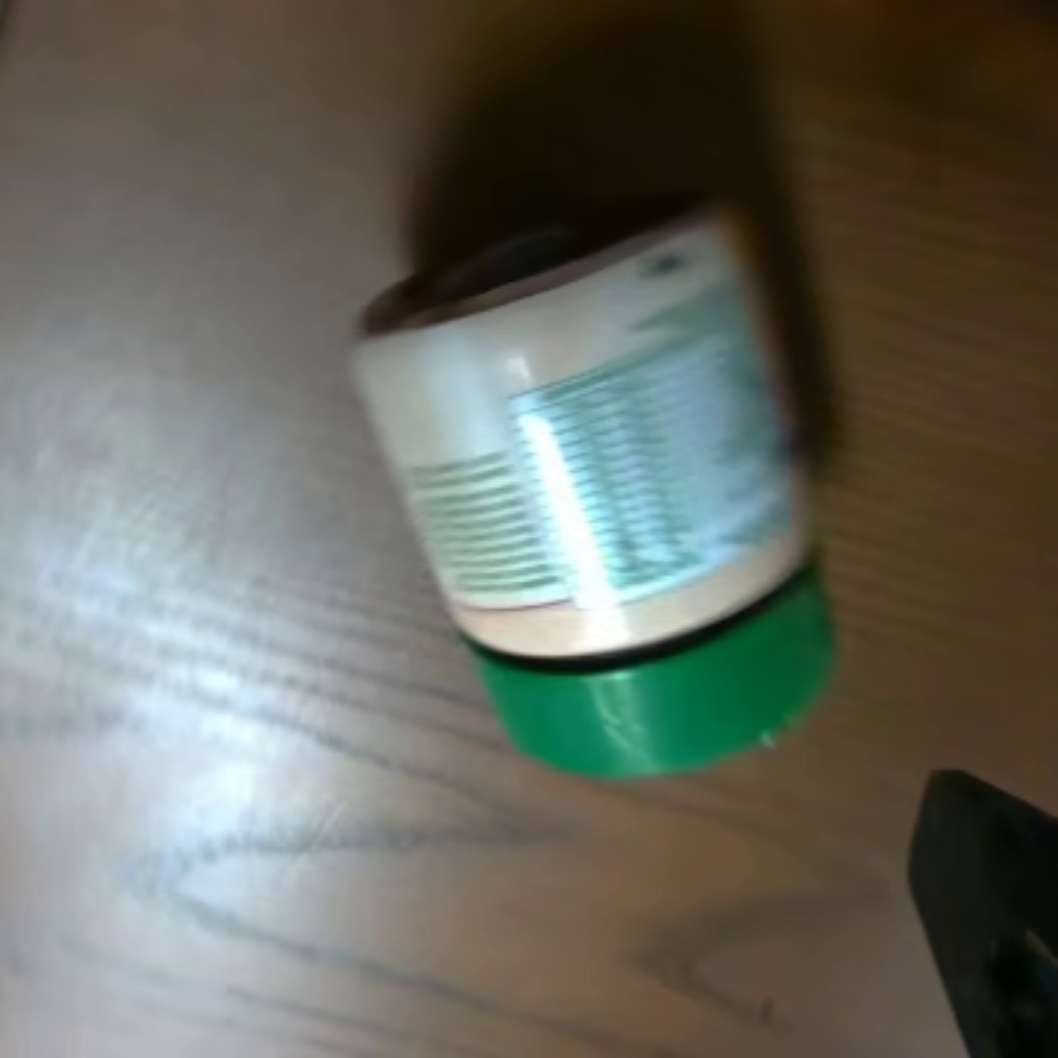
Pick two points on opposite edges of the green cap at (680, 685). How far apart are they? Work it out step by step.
True span: about 5.9 cm
Opposite edges: (511, 728), (833, 648)
Span in pixels = sqrt((833 - 511)^2 + (728 - 648)^2) = 332 px
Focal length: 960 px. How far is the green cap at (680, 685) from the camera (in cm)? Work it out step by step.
Distance = focal length * true span / span in pixels = 960 * 5.9 / 332 = 17.1 cm
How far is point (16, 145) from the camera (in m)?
0.184
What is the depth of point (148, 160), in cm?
18.5
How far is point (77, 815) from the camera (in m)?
0.241
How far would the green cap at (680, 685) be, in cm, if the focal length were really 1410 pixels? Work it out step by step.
Distance = focal length * true span / span in pixels = 1410 * 5.9 / 332 = 25.1 cm
